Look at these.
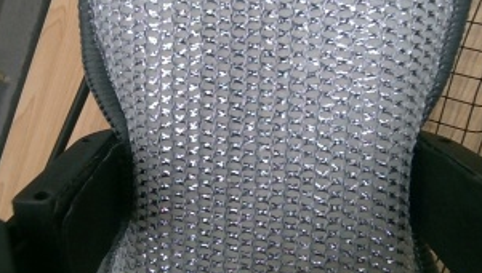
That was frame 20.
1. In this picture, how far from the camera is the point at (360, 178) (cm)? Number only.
8.0
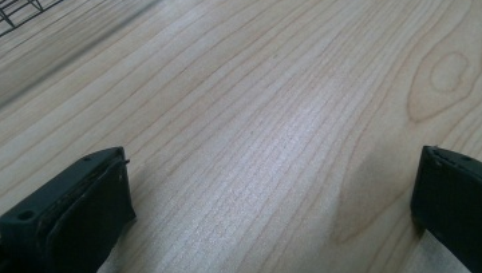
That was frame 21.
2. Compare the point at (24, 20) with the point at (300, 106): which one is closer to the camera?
point at (300, 106)
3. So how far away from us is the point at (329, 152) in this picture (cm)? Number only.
11.1
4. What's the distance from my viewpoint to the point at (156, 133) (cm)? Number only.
11.5
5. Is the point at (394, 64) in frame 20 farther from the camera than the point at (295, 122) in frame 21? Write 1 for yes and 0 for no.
0
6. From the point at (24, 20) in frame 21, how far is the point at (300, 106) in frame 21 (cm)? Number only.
14.7
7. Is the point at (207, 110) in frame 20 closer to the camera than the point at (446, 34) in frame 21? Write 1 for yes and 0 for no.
1
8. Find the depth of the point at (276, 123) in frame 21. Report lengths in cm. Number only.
11.7
